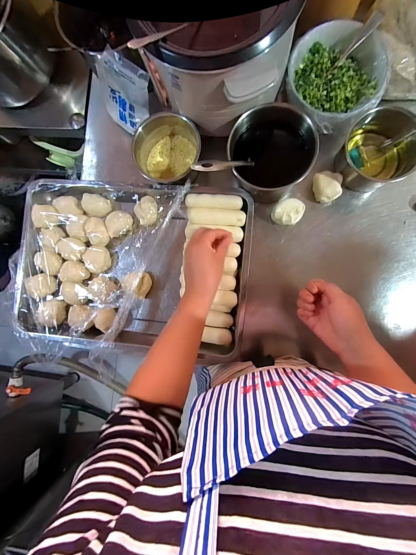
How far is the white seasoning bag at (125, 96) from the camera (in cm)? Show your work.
Edge pixels: (109, 48), (132, 135)
Physical size ≈ 17.8 cm
Apparent size = √((132 - 109)² + (135 - 48)²) = 90 px
Focal length ≈ 250 px
Distance = focal length · physical size / apparent size = 250 · 17.8 / 90 = 49.4 cm
